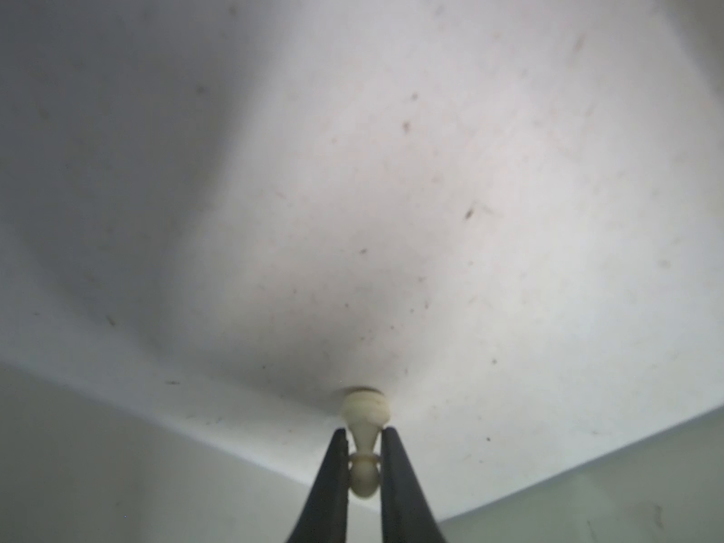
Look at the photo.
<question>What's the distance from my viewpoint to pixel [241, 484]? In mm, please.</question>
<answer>123 mm.</answer>
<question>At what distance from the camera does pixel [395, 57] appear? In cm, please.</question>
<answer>5.1 cm.</answer>
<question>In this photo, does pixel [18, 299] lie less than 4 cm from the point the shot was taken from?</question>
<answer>No.</answer>
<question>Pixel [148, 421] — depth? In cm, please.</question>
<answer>11.5 cm.</answer>
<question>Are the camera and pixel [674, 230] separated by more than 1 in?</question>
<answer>Yes.</answer>
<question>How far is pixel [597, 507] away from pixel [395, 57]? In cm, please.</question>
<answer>15.4 cm.</answer>
